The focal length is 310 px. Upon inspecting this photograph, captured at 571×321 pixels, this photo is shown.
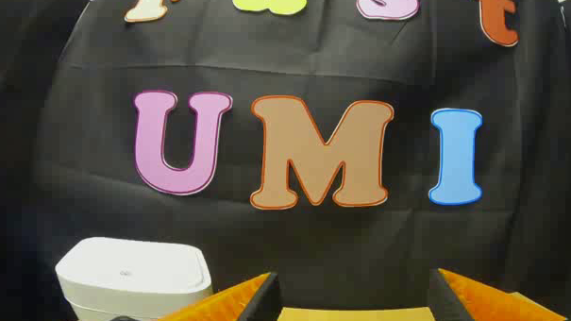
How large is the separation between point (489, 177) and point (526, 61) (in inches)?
14.86

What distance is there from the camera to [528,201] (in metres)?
0.549

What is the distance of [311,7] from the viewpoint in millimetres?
699

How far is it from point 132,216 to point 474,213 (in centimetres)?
88.0

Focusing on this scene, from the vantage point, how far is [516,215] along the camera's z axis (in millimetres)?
570

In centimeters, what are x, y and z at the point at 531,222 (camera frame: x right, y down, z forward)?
(59.2, 19.8, 54.0)

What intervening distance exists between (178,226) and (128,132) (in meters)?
0.309

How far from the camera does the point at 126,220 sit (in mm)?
728

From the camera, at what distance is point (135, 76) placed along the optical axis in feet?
2.449

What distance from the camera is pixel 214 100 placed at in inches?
27.57

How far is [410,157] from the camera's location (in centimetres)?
64.7

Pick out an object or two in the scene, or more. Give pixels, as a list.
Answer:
- white garbage bin (133, 278)

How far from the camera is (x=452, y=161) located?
622 millimetres

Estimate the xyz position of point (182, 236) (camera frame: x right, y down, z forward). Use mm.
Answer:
(-270, 220, 713)

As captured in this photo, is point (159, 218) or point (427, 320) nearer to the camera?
point (427, 320)

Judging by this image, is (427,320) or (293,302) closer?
(427,320)

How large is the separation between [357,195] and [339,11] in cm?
54.1
